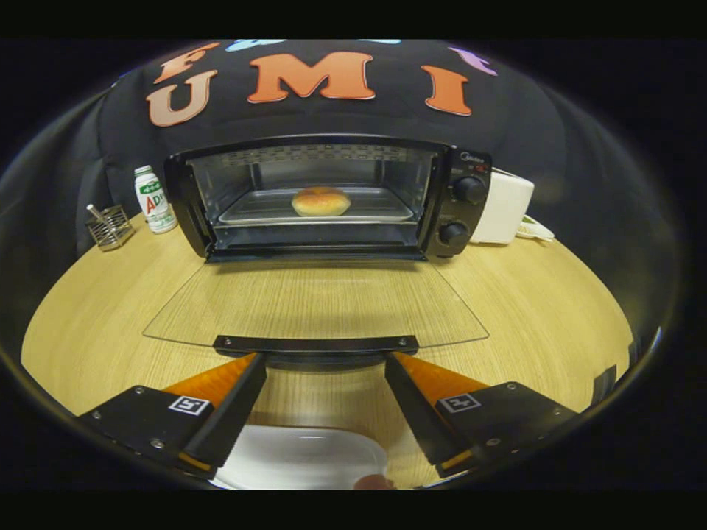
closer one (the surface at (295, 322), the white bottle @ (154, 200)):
the surface at (295, 322)
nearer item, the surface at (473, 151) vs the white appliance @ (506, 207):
the surface at (473, 151)
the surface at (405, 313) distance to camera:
254 millimeters
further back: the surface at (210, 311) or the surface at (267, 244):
the surface at (267, 244)
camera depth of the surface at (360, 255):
299 millimeters
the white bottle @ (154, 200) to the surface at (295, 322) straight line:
415 millimeters
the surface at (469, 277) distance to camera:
313 millimeters
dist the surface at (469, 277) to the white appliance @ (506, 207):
156 millimeters
